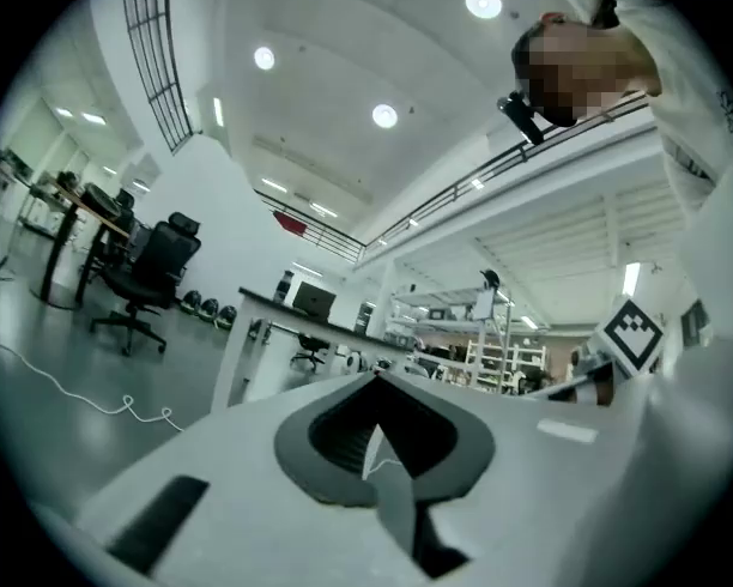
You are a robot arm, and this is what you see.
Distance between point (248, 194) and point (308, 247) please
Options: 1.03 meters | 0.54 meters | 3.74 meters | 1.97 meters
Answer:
1.97 meters
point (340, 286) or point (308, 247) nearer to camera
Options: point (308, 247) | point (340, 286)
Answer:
point (308, 247)
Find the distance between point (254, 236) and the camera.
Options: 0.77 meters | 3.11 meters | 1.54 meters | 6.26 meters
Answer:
3.11 meters
